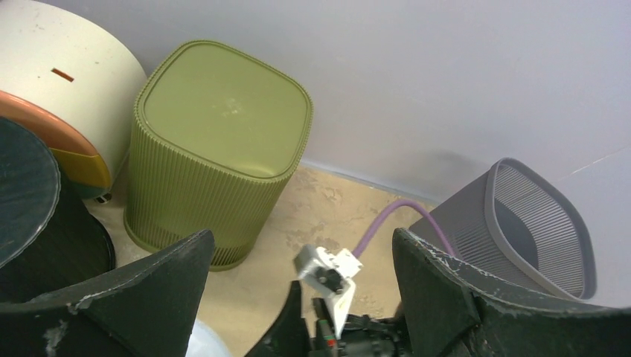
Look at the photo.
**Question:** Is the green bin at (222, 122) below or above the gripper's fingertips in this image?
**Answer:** Above.

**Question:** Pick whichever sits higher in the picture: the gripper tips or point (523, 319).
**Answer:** The gripper tips.

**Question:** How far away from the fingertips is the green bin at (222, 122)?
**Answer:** 0.277 metres.

